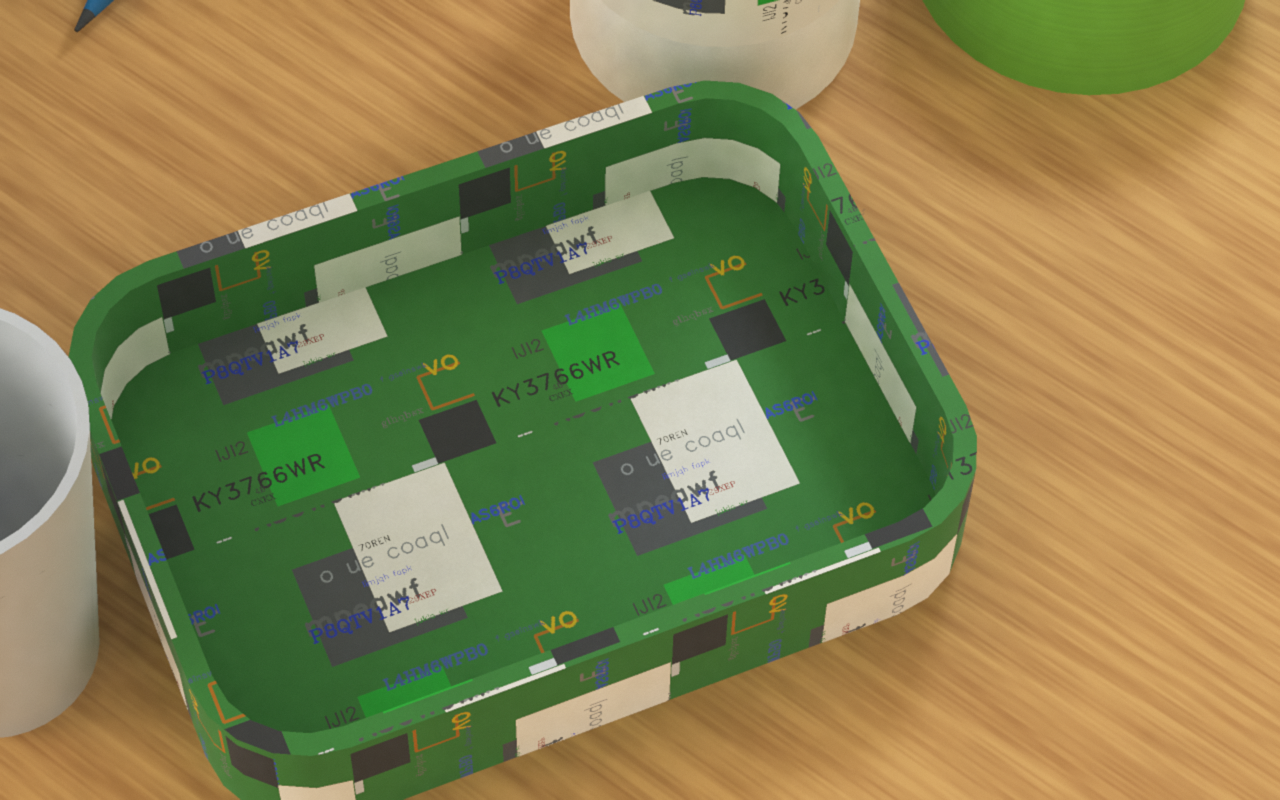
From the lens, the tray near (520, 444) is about 93.5 centimeters away.
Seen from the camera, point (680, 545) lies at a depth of 91.9 centimeters.
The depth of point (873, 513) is 92.5 centimeters.
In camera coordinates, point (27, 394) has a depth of 84.4 centimeters.
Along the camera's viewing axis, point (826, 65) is 99.5 centimeters out.
